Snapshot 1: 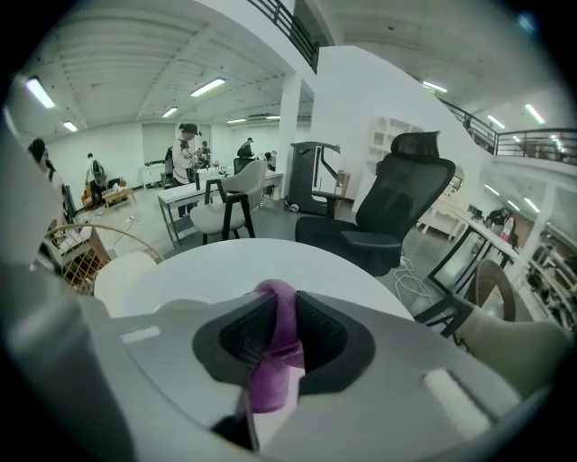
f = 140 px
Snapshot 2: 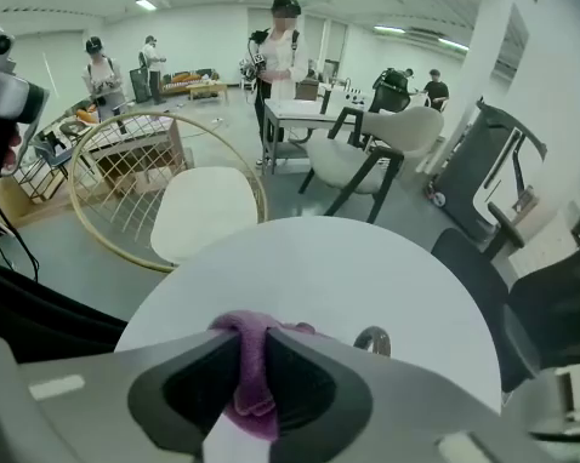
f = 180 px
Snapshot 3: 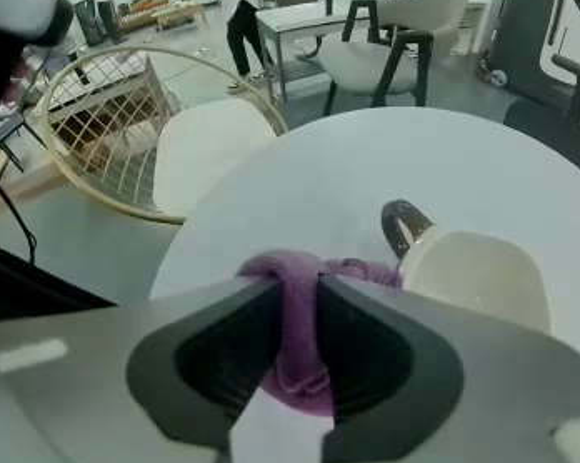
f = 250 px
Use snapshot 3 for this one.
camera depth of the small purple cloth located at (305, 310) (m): 0.12
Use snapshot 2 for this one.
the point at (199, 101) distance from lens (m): 3.66
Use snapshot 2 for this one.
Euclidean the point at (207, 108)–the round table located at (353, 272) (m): 4.45
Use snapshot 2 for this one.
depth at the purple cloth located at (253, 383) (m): 0.09
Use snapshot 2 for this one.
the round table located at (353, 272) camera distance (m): 0.23
